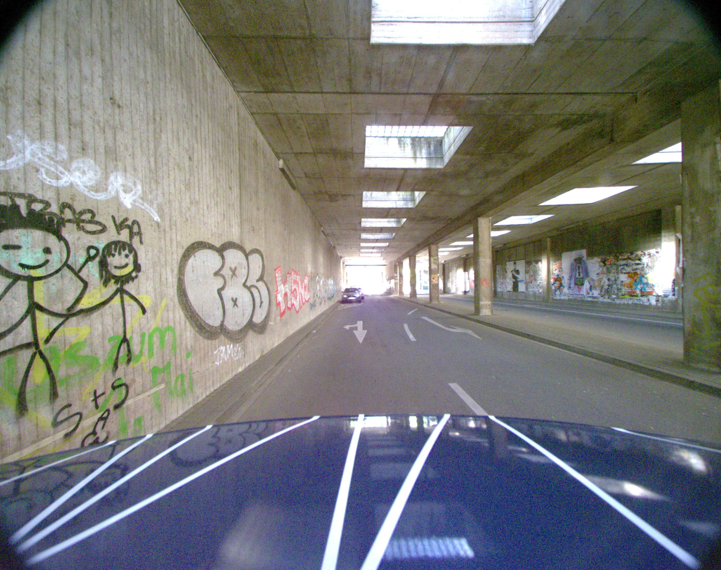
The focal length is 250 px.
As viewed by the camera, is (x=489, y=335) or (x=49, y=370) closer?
(x=49, y=370)

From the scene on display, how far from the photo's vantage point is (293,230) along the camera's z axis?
851 cm

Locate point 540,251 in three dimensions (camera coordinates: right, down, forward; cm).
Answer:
(1318, -268, 1866)

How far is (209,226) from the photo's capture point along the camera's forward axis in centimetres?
364

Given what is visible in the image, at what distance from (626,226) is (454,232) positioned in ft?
27.6

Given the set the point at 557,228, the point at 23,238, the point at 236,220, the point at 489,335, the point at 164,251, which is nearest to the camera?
the point at 23,238

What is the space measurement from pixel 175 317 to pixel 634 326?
43.4ft

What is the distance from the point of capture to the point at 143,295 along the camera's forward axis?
2.51 meters

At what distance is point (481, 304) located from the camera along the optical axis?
10520 mm

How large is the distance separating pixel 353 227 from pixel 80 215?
511 inches

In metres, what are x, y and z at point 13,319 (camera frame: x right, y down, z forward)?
(-2.15, 0.20, 1.57)

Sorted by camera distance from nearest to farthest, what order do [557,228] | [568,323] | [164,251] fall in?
[164,251], [568,323], [557,228]

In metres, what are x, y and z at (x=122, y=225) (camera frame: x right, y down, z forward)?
(-2.18, -0.57, 2.31)

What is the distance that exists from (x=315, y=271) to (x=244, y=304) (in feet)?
25.4

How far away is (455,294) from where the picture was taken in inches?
1291

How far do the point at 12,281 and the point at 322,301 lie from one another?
1302cm

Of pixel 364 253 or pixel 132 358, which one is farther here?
pixel 364 253

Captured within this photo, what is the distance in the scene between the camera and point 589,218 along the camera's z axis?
540 inches

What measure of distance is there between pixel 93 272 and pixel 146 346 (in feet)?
2.81

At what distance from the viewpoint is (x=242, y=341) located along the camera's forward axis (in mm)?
4469

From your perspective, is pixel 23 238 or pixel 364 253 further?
pixel 364 253

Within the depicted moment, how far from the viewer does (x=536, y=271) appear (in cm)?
1924

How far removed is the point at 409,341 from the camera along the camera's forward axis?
7403mm
